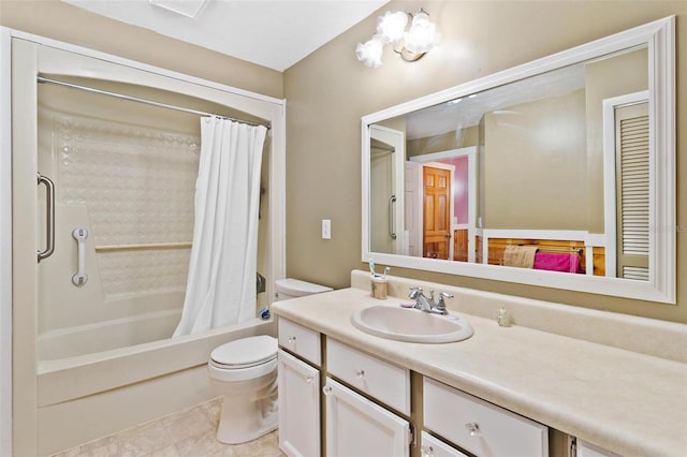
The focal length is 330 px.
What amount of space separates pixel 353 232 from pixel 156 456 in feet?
5.11

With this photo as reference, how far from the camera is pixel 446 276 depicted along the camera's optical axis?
150 cm

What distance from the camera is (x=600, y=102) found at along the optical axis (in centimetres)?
108

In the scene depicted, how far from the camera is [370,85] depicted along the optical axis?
1.86 metres

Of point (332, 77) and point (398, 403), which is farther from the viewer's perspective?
point (332, 77)

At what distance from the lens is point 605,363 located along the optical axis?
908 mm

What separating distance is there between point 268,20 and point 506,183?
164 centimetres

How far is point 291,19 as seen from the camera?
1.93m

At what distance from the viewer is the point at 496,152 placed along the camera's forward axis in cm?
134

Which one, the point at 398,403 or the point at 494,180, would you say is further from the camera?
the point at 494,180

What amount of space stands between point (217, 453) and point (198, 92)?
2.17m

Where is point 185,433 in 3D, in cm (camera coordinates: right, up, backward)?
(-89, -116, -184)

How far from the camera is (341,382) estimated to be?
4.10 ft

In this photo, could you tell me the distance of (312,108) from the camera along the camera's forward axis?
229cm

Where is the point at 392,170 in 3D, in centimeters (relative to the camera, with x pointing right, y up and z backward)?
(26, 31, -175)

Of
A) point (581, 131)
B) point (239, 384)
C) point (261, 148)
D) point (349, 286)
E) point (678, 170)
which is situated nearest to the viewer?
point (678, 170)

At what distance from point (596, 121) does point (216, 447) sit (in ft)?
7.30

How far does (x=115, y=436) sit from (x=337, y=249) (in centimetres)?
162

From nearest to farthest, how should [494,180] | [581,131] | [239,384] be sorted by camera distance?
[581,131] → [494,180] → [239,384]

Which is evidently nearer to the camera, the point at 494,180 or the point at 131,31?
the point at 494,180

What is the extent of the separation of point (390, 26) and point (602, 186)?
3.80ft

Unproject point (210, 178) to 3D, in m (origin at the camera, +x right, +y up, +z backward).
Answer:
(-0.93, 0.35, -2.29)

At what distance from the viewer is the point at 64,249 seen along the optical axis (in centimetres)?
225
